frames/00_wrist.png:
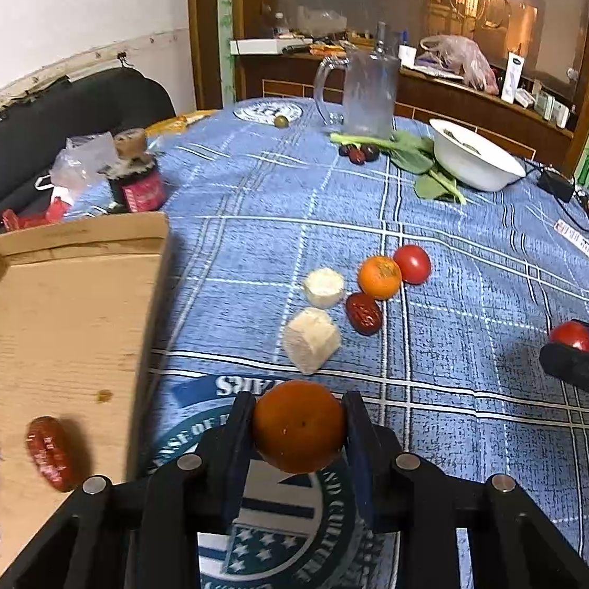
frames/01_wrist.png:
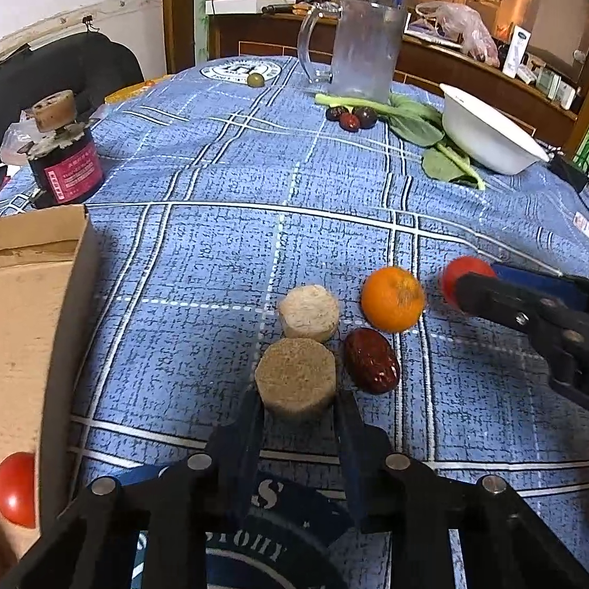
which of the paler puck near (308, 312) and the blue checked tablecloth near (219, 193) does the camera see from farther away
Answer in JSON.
{"estimate": "blue checked tablecloth"}
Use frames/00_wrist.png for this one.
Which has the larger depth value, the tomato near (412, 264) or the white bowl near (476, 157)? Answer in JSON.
{"estimate": "white bowl"}
